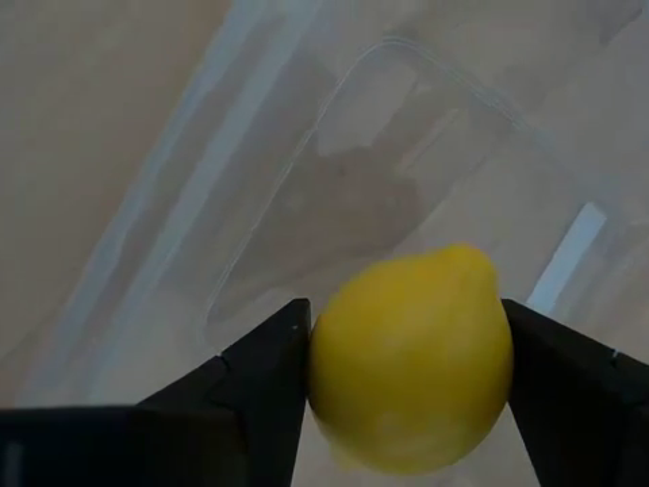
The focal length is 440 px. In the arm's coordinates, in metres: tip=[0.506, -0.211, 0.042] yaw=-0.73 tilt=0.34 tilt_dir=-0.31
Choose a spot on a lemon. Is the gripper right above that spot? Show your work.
Lemon: pixel (410, 359)
Going straight down, the gripper lands at: (404, 324)
Gap right in the image ≈ -0.010 m
Gap up in the image ≈ 0.003 m
Image right, in the arm's axes = (cos(yaw), sin(yaw)) = (cos(-0.73), sin(-0.73)) = (0.745, -0.667)
Image up, in the arm's axes = (-sin(yaw), cos(yaw)) = (0.667, 0.745)
Move = gap right × image right + gap up × image up = -0.010 × (0.745, -0.667) + 0.003 × (0.667, 0.745) = (-0.005, 0.009) m
New position = tip + move = (0.506, -0.211) + (-0.005, 0.009) = (0.501, -0.202) m
Distance to move = √((-0.005)² + 0.009²) = 0.010 m
Lined up (within 0.02 m)? 0.010 < 0.02, so yes
